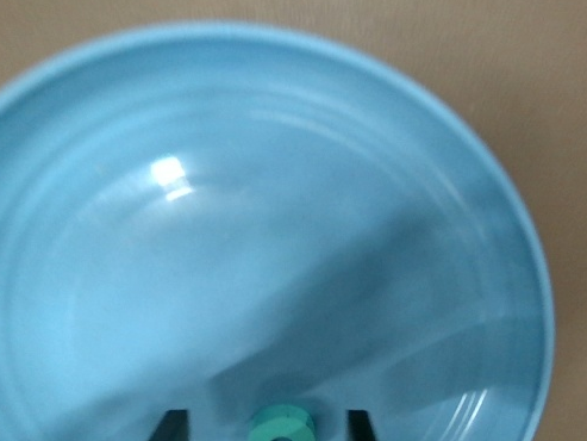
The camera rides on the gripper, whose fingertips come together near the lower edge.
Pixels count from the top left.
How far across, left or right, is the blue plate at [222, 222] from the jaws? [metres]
left: 0.012 m

